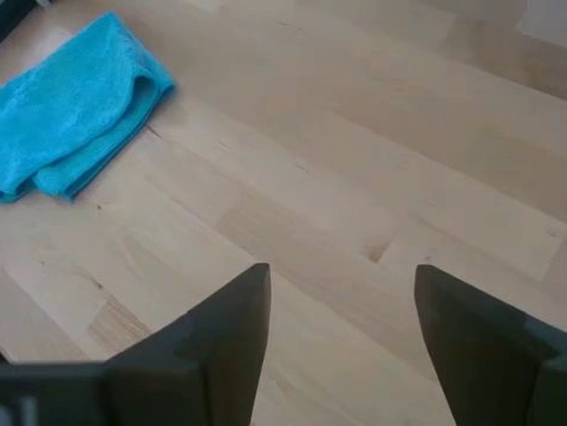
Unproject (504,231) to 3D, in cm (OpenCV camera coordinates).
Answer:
(15.8, 1.3, 26.1)

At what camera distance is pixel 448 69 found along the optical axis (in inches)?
12.53

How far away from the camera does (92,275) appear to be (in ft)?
1.156

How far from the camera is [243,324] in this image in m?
0.073

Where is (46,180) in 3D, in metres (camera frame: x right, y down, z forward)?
(-0.230, -0.032, 0.393)

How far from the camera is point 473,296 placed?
78 mm

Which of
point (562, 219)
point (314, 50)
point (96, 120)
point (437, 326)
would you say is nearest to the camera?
point (437, 326)

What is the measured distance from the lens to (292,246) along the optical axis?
305 mm

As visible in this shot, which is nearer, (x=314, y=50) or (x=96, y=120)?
(x=314, y=50)

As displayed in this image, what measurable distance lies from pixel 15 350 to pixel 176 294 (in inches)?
6.09

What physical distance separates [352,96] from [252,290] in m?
0.289

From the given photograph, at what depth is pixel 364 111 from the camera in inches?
12.91

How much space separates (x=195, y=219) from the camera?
0.340 meters

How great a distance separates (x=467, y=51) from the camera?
1.045 feet

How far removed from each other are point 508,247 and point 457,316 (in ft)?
0.711

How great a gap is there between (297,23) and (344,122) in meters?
0.131

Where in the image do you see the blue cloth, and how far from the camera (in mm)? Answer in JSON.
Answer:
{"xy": [60, 103], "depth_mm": 437}

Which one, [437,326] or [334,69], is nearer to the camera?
[437,326]
